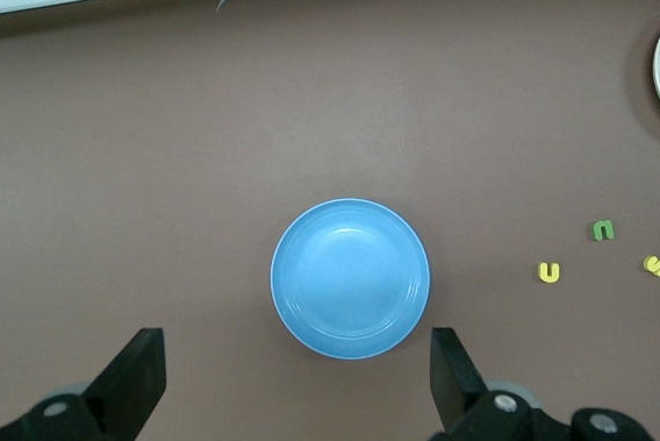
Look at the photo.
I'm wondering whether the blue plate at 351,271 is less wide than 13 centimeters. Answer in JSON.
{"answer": false}
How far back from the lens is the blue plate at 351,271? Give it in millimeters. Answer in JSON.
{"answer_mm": 577}
